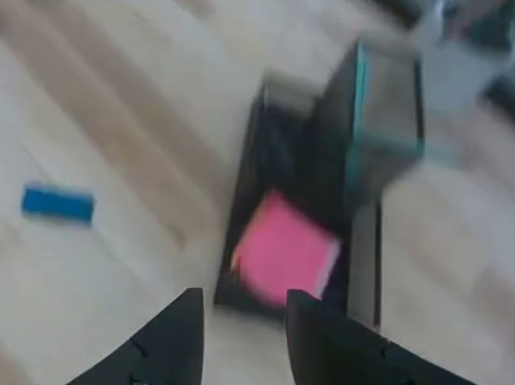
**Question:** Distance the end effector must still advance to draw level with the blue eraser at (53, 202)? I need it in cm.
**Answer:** Approximately 19.9 cm

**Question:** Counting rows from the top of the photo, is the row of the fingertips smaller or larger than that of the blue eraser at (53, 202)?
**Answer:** Larger

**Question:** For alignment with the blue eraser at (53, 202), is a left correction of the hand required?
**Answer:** Yes

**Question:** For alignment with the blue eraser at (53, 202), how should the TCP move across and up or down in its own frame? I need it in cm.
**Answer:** 12.4 cm left / 3.1 cm down

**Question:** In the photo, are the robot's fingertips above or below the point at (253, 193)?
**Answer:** Below

